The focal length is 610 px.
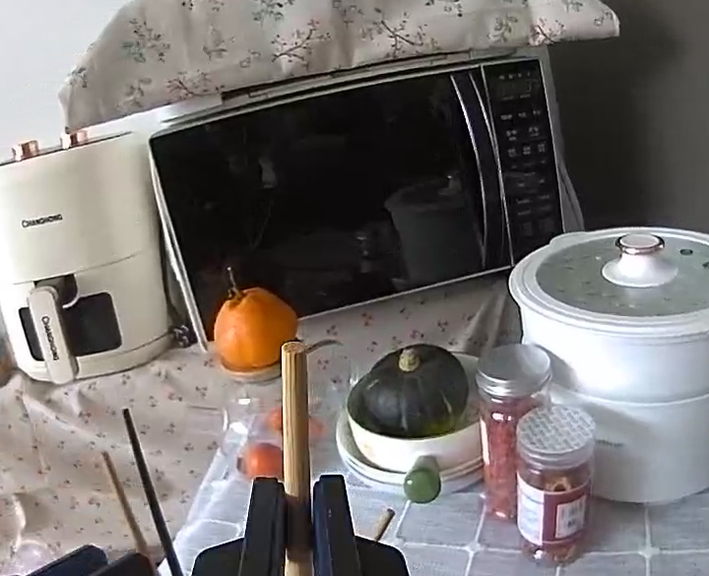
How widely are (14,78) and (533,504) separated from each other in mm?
911

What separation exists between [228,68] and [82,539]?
59.8 centimetres

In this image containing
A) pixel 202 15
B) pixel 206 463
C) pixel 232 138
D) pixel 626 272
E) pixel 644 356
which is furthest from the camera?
pixel 206 463

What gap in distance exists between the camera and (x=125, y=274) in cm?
69.0

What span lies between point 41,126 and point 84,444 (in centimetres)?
49.6

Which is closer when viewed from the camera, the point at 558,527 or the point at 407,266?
the point at 558,527

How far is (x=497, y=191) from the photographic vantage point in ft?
2.178

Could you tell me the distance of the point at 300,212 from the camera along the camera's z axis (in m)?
0.638

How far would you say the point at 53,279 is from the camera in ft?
2.134

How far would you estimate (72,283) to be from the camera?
2.156 ft

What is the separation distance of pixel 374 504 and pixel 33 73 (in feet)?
2.605

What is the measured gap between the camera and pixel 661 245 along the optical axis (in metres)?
0.451

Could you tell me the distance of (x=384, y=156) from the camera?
2.090ft

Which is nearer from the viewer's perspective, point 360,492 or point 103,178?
point 360,492

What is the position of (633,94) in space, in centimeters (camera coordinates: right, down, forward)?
(37.9, -26.6, 73.2)

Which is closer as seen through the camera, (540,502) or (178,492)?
(540,502)

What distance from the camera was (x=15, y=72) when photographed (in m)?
0.802

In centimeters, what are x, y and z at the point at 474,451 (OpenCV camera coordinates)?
(10.2, 13.6, 49.2)

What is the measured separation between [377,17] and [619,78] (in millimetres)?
384

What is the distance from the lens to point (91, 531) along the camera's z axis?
0.694 m

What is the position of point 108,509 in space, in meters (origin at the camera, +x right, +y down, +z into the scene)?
(-0.322, 0.290, 0.715)

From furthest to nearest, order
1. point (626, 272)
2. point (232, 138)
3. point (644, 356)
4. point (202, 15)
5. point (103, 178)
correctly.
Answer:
point (103, 178) > point (232, 138) > point (202, 15) > point (626, 272) > point (644, 356)

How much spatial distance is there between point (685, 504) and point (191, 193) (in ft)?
1.819
